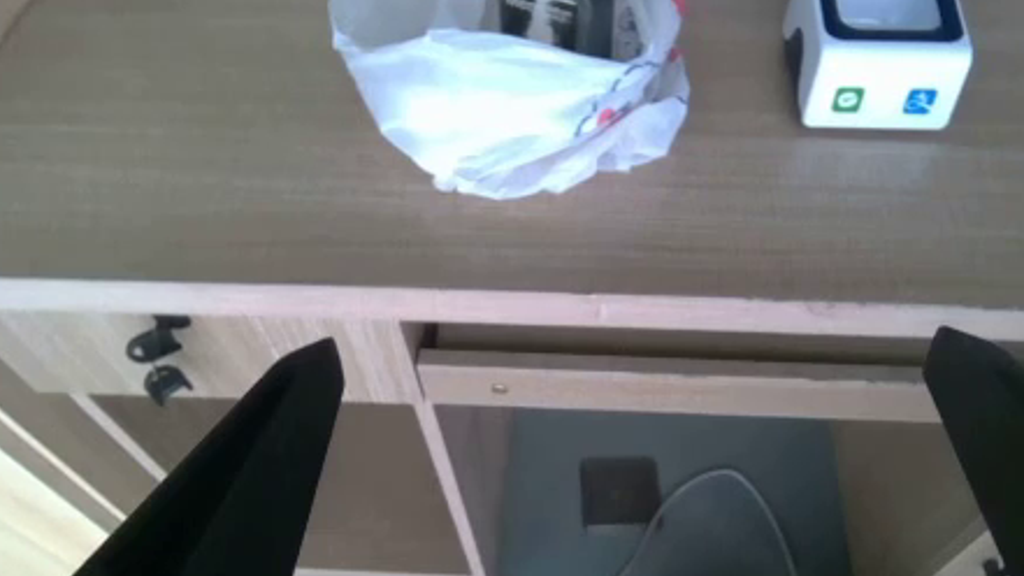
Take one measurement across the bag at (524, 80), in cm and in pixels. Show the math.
Physical size ≈ 20.1 cm
Endpoints: (356, 80), (686, 80)
Size in pixels = 686 − 356 = 330 px
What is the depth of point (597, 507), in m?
1.089
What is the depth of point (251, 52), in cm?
54.0
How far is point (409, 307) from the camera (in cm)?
43.3
